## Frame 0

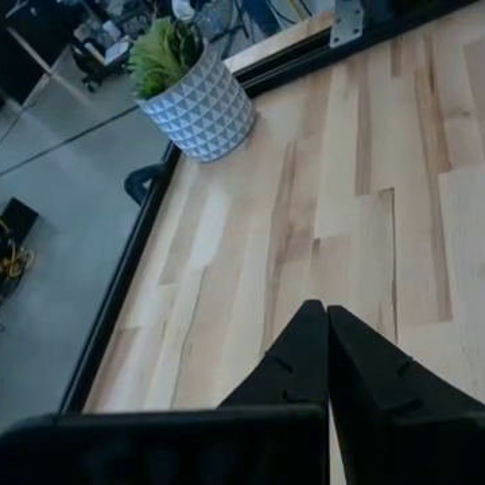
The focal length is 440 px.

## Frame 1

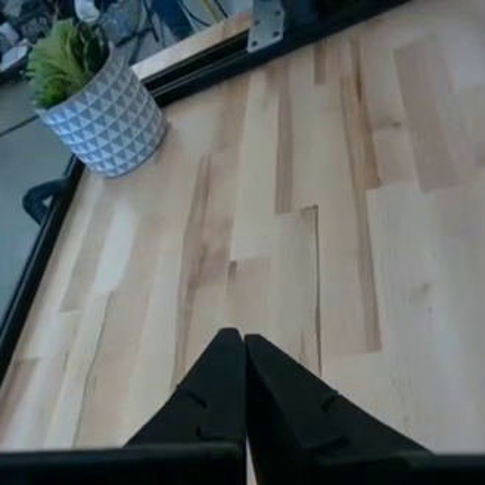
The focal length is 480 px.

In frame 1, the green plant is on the left.
